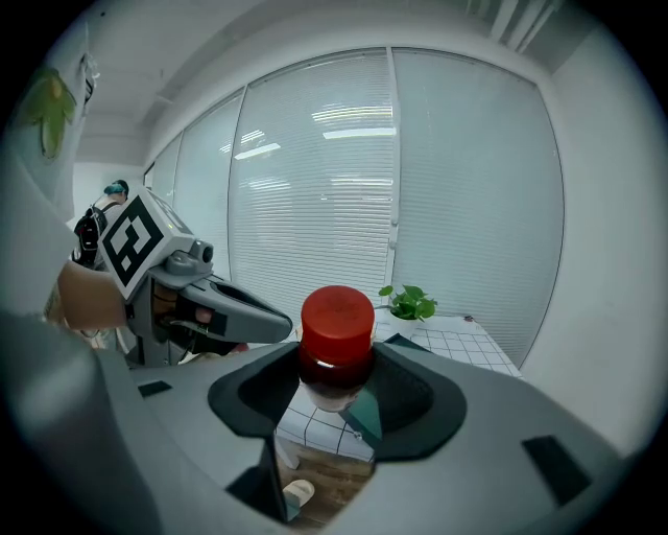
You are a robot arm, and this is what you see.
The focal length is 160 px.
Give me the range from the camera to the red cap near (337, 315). About 78 millimeters.
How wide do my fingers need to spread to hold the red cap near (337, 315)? About 34 millimeters.
